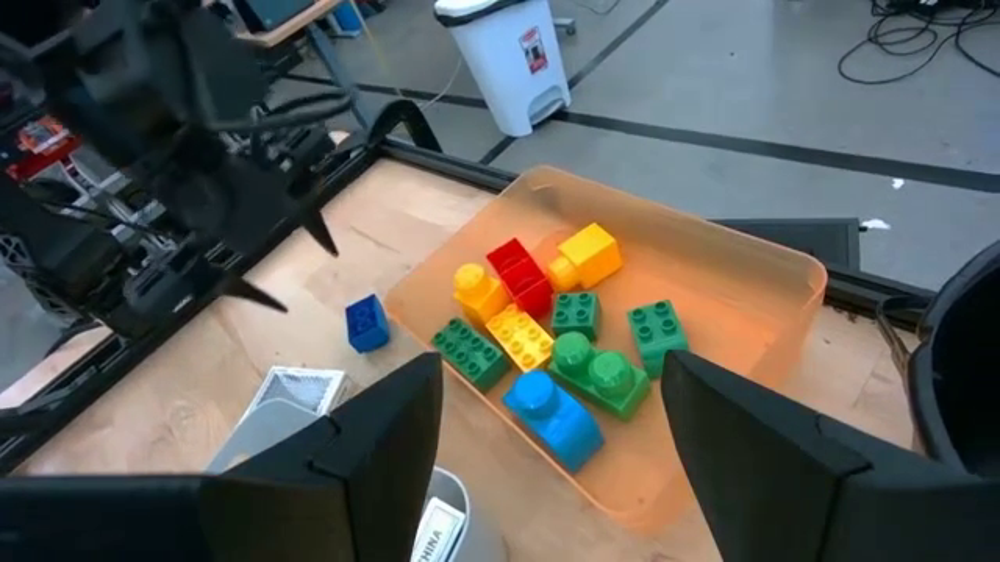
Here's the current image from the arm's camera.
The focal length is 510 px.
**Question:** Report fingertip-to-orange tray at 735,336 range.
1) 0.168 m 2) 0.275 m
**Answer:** 2

